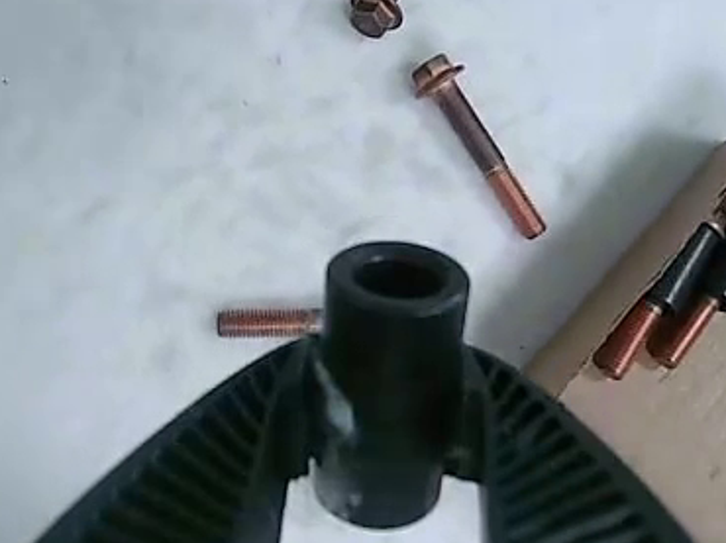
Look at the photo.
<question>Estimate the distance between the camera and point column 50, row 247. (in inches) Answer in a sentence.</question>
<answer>Point column 50, row 247 sits about 11.2 in away.</answer>
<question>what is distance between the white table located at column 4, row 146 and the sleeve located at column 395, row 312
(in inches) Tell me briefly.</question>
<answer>Approximately 8.5 in.</answer>
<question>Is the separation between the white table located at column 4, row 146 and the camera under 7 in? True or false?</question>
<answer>False.</answer>
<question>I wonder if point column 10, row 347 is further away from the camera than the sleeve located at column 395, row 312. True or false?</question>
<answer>True.</answer>
